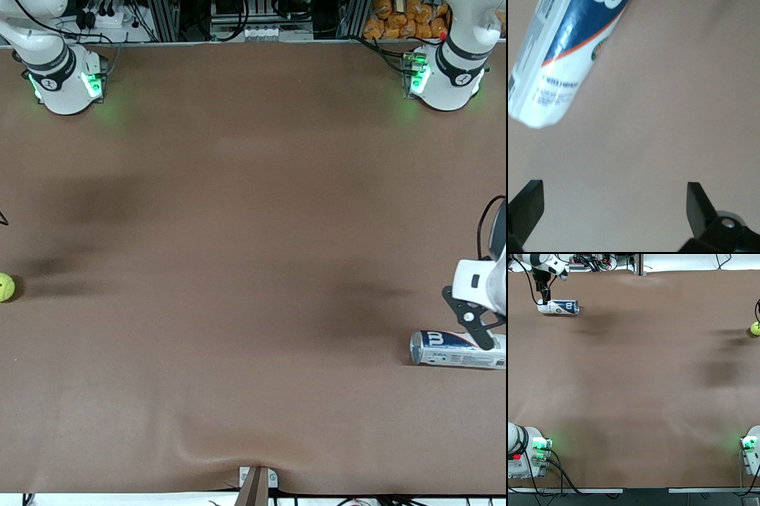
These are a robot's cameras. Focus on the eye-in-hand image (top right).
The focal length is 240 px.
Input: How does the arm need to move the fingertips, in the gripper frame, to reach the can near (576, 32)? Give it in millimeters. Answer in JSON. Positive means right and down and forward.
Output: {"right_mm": -38, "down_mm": -120, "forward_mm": 61}
